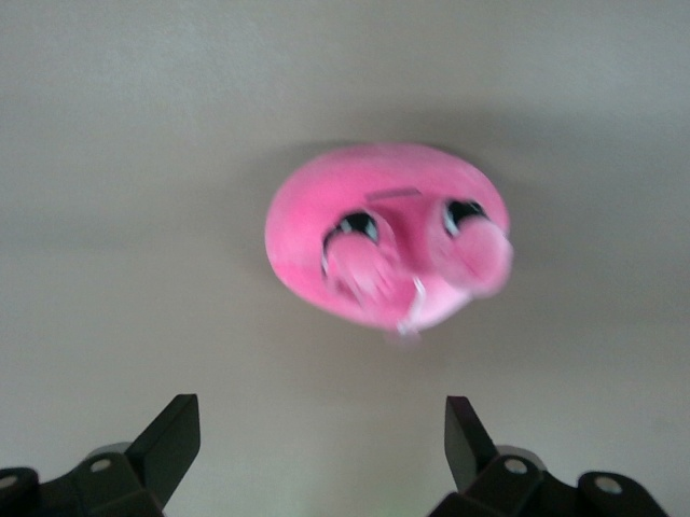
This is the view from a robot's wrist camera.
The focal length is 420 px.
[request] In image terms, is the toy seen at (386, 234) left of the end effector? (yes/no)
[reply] No
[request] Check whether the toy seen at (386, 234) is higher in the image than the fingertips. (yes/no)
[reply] Yes
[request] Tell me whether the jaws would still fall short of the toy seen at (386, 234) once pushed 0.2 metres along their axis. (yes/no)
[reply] No
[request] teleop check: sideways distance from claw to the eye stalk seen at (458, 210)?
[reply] 73 millimetres right
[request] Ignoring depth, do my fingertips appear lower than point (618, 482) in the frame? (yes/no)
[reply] No
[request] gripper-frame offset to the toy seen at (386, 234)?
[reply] 32 millimetres right, then 72 millimetres up, then 82 millimetres forward
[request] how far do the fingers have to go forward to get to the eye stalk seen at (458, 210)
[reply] About 82 millimetres
